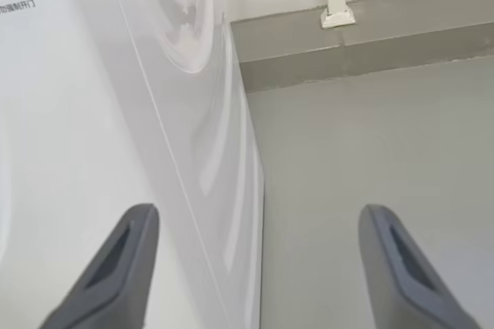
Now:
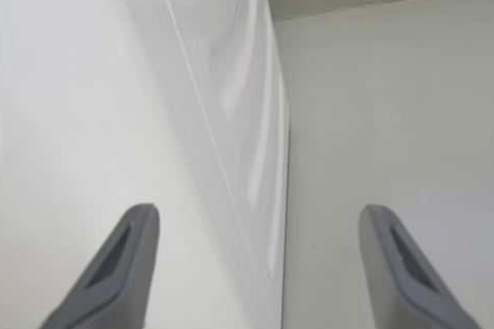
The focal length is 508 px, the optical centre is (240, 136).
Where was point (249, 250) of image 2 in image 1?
[224, 312]
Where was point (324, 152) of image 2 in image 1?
[296, 216]
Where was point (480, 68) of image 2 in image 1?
[437, 136]
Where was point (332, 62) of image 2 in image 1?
[304, 131]
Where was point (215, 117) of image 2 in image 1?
[192, 195]
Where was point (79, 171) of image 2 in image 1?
[76, 246]
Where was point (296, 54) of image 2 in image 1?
[271, 123]
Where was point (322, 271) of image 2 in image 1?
out of view
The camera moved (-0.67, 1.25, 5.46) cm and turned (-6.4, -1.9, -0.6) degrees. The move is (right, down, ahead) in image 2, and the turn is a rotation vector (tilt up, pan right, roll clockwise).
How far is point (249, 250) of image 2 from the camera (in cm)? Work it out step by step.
In image 1: (224, 312)
Lens distortion: small
Without the rotation = (224, 312) rotated by (6.4, 1.9, 0.6) degrees = (240, 250)
Shift in x = 240 - 249 = -9 px, too small to triangulate
Estimated depth: about 36.0 cm
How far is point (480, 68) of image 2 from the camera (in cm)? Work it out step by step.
In image 1: (437, 136)
Lens distortion: small
Without the rotation = (437, 136) rotated by (6.4, 1.9, 0.6) degrees = (458, 81)
Shift in x = 458 - 480 = -22 px
Pixels from centre = 458 - 240 = 218 px
Depth = (focal length * move right - pixels from centre * move ahead) / shift = (508 * (-0.67) - 218 * 5.46) / (-22) = (-340.36 - 1190.28) / (-22) = -1530.64 / (-22) = 69.6 cm
